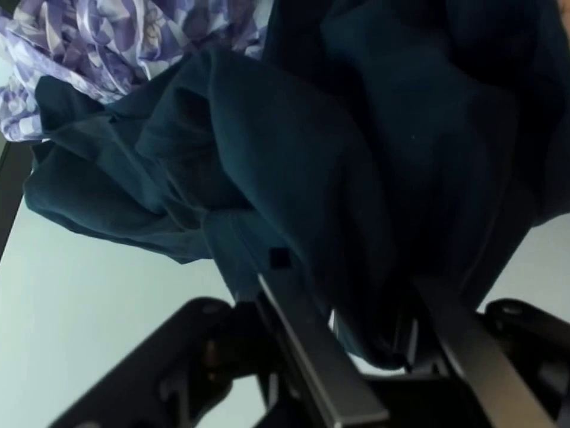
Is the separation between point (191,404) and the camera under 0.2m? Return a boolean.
true

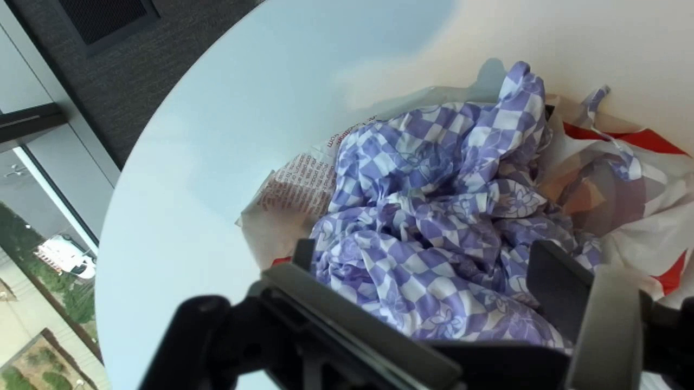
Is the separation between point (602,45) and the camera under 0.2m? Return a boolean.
false

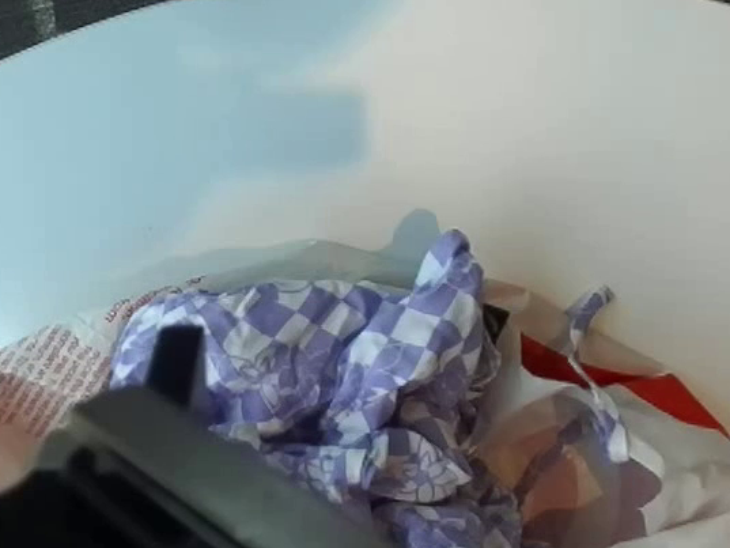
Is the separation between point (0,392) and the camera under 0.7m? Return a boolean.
true

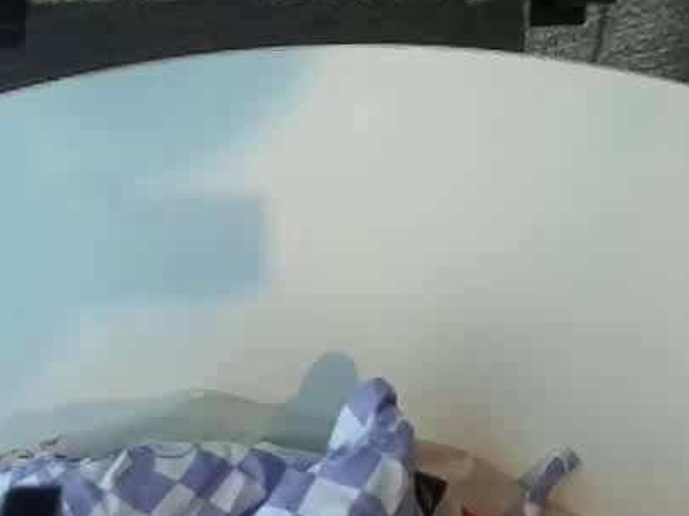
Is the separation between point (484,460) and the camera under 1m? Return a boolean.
true

